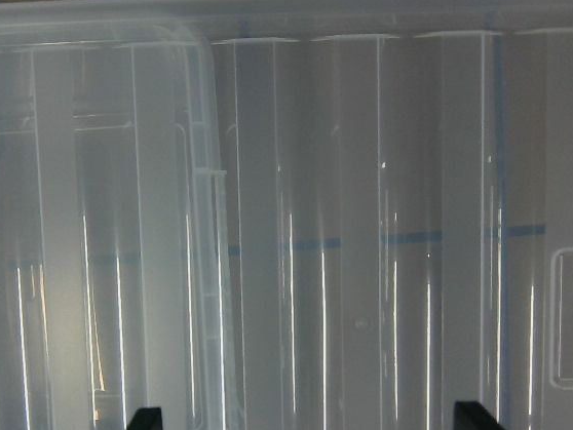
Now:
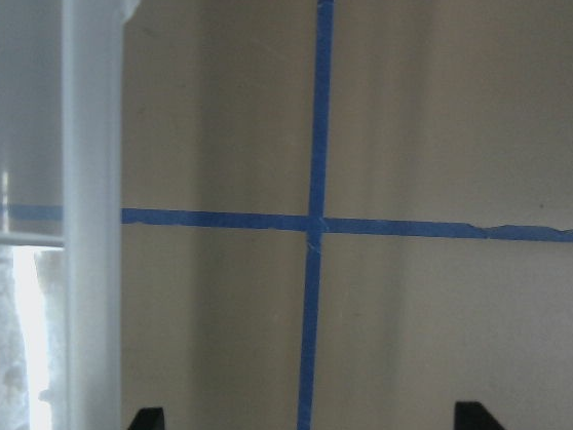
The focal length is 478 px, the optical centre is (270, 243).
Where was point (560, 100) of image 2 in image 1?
out of view
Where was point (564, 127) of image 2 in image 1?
out of view
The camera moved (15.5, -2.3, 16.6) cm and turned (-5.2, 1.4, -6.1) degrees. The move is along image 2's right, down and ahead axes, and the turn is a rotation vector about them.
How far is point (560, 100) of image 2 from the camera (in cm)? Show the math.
Same point in image 1: out of view, so can't triangulate
Depth ≈ 30.4 cm
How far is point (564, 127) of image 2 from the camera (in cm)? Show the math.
Same point in image 1: out of view, so can't triangulate
Depth ≈ 30.7 cm
